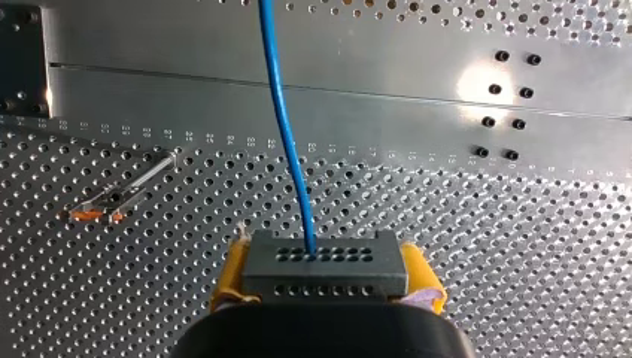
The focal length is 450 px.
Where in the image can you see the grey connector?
(324,263)

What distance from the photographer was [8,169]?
1.458 feet

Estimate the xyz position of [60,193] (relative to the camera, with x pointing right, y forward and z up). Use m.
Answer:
(-0.258, 0.453, -0.002)

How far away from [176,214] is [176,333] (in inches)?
5.61

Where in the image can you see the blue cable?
[283,118]

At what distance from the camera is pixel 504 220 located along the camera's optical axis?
0.47 metres

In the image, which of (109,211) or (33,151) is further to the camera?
(33,151)

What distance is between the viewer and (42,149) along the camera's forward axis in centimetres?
44.1

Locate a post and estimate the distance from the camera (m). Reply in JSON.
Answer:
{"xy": [122, 194], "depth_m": 0.324}

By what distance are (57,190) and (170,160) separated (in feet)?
0.40

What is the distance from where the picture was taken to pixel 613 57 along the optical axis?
0.42m

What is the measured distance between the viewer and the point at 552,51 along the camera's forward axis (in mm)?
415

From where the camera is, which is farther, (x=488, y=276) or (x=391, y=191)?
(x=488, y=276)

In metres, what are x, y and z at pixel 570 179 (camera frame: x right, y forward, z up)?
(0.254, 0.453, 0.012)

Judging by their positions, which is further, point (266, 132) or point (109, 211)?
point (266, 132)

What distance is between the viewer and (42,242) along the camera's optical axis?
468 millimetres

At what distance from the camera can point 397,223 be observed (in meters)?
0.47

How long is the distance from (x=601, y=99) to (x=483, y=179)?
0.428 ft

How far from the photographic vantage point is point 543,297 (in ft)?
1.62

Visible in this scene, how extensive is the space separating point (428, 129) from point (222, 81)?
0.20 metres
